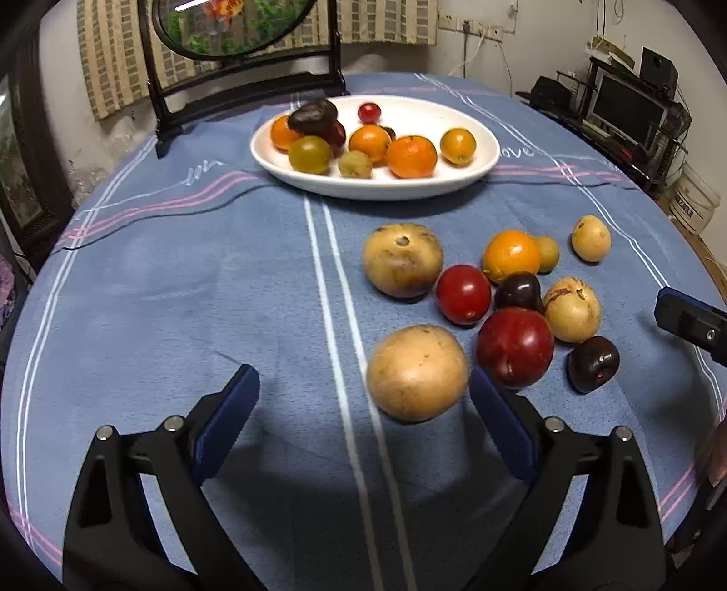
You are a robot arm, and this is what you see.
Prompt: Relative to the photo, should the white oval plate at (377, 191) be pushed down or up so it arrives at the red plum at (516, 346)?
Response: Down.

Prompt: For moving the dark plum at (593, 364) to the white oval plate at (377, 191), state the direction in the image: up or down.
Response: Up.

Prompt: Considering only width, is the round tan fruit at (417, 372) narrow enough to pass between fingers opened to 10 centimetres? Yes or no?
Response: Yes.

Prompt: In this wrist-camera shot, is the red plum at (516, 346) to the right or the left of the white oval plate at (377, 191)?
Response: Right.

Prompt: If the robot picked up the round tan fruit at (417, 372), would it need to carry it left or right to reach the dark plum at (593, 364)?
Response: Right.

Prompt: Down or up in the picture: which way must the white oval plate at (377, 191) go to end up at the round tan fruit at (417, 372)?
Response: Down.

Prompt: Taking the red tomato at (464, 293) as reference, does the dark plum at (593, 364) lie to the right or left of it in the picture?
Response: Right.

